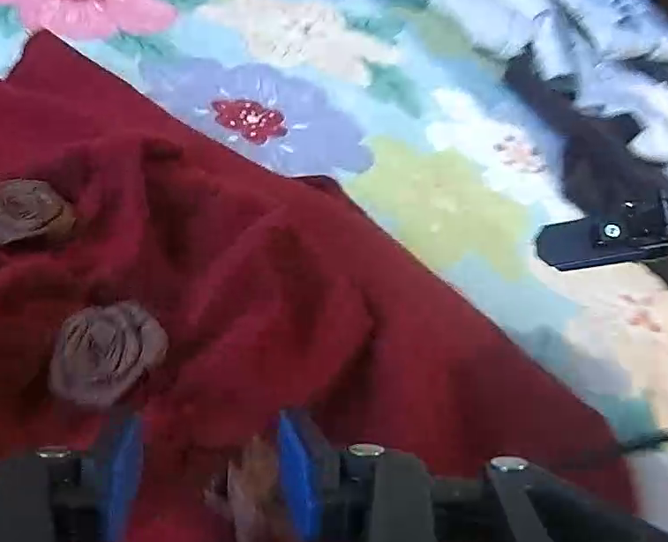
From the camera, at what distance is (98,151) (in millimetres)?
290

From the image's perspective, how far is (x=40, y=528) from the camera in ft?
0.231

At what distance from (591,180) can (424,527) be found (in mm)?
447

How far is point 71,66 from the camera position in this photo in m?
0.385

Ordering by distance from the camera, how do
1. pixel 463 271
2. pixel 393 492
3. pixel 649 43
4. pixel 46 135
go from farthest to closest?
pixel 649 43, pixel 463 271, pixel 46 135, pixel 393 492

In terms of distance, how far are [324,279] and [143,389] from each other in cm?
8.4

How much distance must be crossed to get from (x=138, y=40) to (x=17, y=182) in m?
0.222

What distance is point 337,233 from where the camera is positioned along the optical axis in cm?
28.8

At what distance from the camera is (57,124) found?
13.06 inches

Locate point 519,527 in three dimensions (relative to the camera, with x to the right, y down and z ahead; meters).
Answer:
(0.025, 0.032, 0.077)

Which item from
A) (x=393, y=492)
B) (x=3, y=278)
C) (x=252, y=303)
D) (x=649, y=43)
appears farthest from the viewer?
(x=649, y=43)

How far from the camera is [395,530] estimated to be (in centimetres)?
7.8

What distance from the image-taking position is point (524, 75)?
561 millimetres

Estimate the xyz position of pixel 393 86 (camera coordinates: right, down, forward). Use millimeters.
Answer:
(50, -145, 511)

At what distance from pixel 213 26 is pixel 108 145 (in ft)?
0.807

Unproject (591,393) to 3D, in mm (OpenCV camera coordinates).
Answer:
(144, 66, 341)

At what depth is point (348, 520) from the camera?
0.312ft

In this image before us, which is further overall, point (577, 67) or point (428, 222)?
point (577, 67)

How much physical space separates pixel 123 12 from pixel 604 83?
0.409 m

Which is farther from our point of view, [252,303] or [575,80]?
[575,80]

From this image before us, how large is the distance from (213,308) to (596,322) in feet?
0.818

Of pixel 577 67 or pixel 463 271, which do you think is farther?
pixel 577 67

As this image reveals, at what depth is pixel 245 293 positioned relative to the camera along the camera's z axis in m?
0.257
